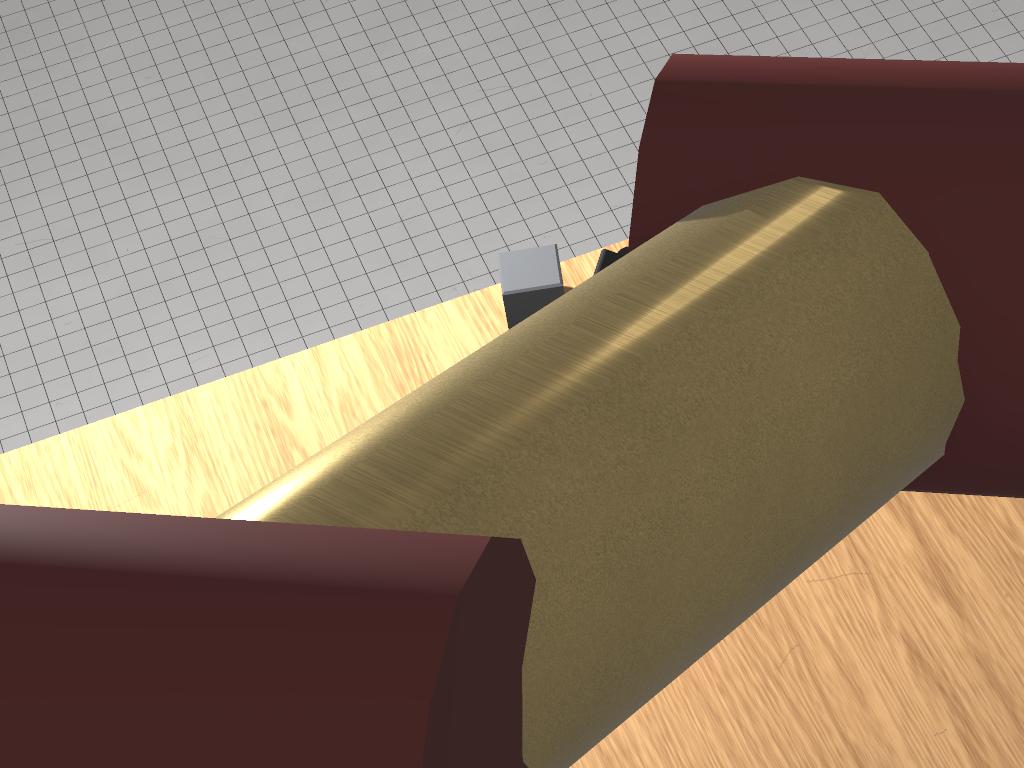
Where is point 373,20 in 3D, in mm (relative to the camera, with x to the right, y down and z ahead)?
(-116, -306, 2377)

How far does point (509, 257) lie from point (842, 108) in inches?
20.99

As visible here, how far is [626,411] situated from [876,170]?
112 mm

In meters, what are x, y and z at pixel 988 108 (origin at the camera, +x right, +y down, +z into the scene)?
(0.109, -0.063, 0.648)

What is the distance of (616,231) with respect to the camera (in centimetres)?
216.2

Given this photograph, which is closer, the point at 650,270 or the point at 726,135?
the point at 650,270

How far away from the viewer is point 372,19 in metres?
2.378

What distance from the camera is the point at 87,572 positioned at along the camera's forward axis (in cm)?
48.6

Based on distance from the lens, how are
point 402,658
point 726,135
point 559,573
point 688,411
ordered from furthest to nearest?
point 726,135 → point 688,411 → point 559,573 → point 402,658

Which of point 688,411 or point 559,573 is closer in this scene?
point 559,573

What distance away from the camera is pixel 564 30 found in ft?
7.662

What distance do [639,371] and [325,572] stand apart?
0.113m

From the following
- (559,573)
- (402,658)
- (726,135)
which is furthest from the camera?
(726,135)

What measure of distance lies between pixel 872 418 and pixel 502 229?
1.578 m

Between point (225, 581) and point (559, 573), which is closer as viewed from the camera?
point (225, 581)

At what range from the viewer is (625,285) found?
601 mm

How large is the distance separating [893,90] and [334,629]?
246 millimetres

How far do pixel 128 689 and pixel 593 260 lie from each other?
2.481ft

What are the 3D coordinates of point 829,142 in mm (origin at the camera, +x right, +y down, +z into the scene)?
(73, -55, 647)

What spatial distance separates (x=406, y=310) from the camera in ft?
6.998

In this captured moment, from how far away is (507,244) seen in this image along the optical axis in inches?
85.36

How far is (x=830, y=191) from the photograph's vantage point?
0.639m

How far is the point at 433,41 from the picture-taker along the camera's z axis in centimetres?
234.8
